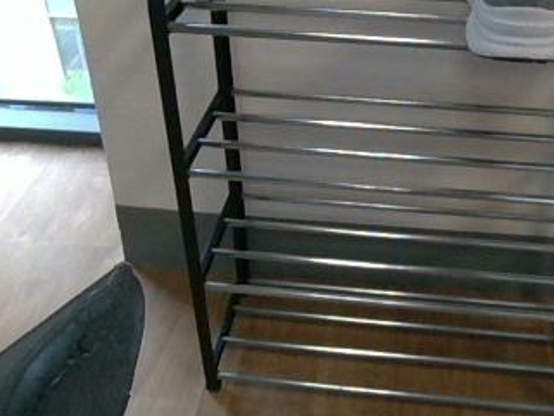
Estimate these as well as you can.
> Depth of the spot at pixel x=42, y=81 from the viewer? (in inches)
63.9 in
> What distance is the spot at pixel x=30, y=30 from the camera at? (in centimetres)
155.5 cm
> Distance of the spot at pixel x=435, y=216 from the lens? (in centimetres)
94.9 cm
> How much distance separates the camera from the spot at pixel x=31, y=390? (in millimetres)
79 mm
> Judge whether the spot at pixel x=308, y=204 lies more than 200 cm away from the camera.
Nope
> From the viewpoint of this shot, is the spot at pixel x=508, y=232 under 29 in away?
Nope
